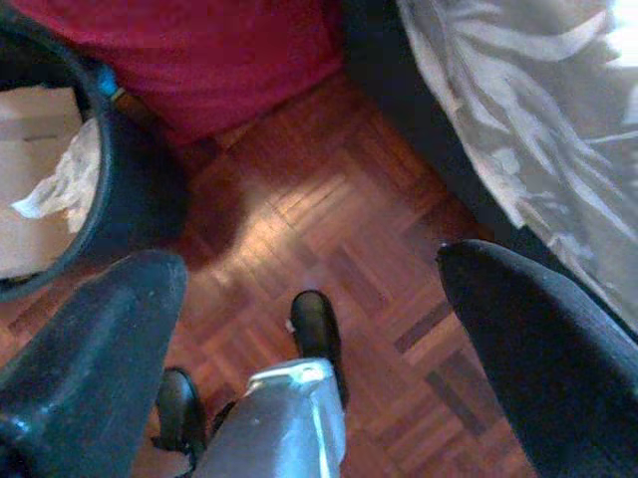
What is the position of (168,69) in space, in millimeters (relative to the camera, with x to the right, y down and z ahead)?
(-178, -206, 495)

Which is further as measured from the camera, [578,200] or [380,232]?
[380,232]

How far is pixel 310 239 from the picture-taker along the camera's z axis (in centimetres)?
68.0

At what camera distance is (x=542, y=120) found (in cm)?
32.5

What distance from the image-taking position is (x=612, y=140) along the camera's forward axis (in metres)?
0.273

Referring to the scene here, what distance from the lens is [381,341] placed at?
673mm

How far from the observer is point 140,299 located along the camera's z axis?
0.076 m

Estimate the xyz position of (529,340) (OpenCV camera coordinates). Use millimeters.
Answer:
(38, 18, 70)

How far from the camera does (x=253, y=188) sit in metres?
0.686

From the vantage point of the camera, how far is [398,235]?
66.6cm

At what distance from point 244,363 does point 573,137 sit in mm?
585

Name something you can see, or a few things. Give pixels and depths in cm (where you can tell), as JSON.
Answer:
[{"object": "bin", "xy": [129, 195]}, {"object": "grey flowered sheet", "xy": [518, 111], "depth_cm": 34.6}, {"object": "wooden floor", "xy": [299, 214], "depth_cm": 68.0}]

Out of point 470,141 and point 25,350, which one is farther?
point 470,141

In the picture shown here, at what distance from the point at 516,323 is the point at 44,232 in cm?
64.7

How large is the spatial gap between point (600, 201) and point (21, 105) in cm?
66.5

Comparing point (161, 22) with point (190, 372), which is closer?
point (161, 22)

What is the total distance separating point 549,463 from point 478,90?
1.223 ft

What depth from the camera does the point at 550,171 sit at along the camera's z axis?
0.364 meters
